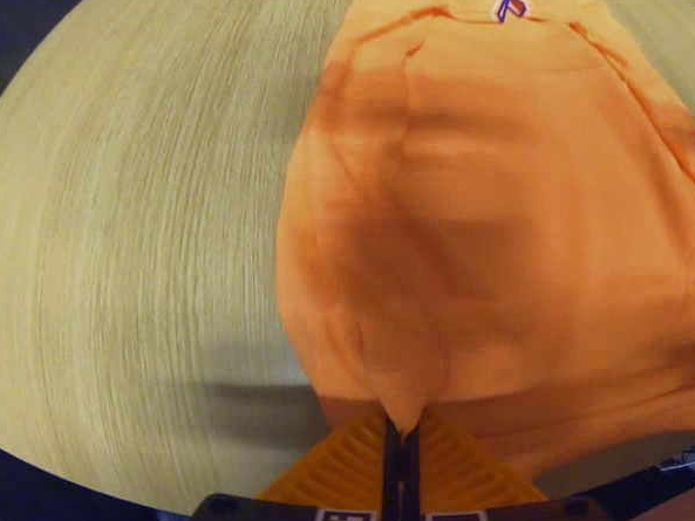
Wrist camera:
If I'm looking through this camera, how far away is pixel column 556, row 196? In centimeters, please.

Depth: 18.2 centimeters.

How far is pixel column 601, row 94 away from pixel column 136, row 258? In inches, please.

They're about 12.9 inches apart.

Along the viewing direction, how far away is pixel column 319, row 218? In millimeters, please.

Maybe 182 millimeters.

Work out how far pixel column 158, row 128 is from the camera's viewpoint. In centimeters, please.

20.9 centimeters or so.

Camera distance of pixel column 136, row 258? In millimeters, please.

Somewhere near 189 millimeters.

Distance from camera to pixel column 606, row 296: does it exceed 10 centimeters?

yes

